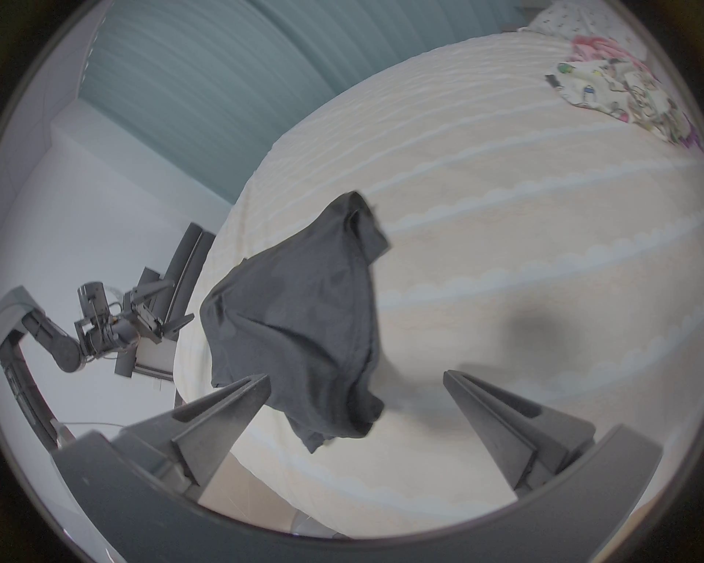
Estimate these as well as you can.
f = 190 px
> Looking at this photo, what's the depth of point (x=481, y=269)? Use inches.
Roughly 4.8 in.
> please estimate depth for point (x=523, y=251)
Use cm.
Roughly 10.8 cm.
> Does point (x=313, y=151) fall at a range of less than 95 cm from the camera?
Yes.
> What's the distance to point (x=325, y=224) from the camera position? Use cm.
Roughly 20.6 cm.
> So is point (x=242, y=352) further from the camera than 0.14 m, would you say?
Yes.
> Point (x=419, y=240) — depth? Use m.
Roughly 0.162 m.
